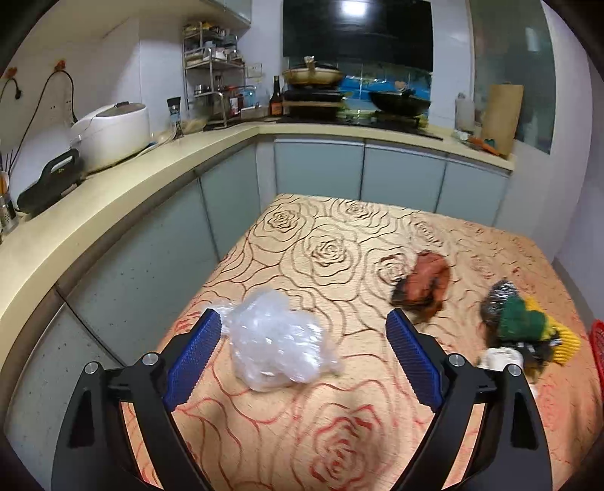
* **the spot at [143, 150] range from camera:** 61.7cm
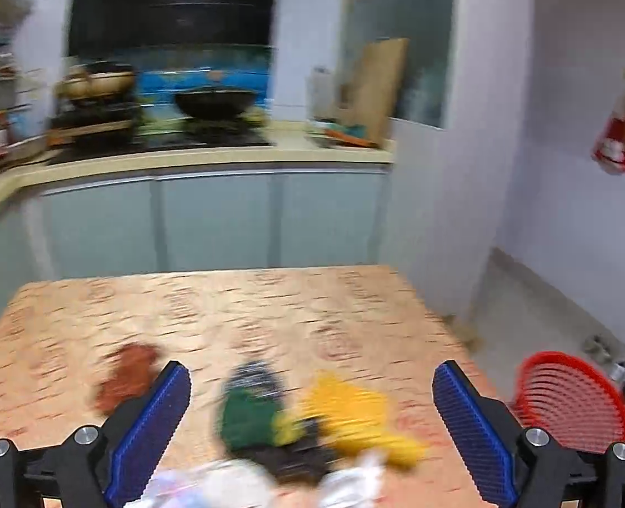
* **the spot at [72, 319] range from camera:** 37.6cm
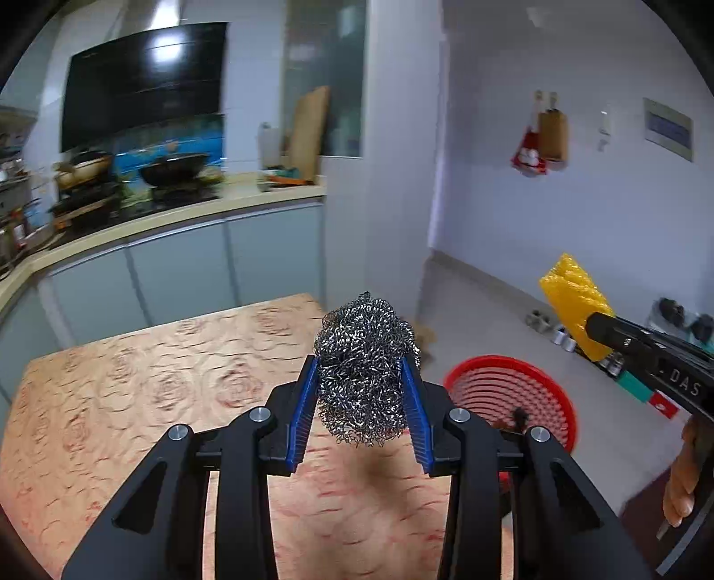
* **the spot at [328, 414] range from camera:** 11.2cm
